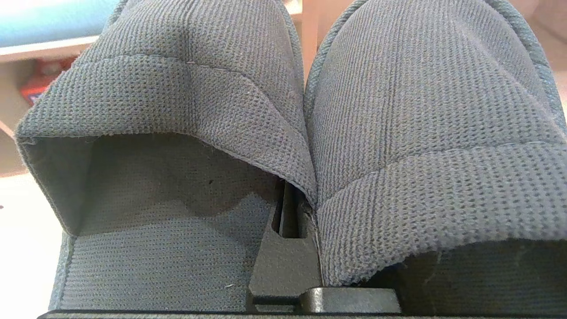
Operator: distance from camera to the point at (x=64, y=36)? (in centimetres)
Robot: It's about 60.8 centimetres away.
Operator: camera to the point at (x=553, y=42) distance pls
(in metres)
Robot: It's roughly 1.189 metres from the lens.
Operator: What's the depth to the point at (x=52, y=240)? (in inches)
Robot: 30.9 inches.
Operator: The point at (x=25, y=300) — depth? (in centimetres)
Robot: Maybe 69.3 centimetres.
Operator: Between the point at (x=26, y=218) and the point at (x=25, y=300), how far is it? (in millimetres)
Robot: roughly 254 millimetres
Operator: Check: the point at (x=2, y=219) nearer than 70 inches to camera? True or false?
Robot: true
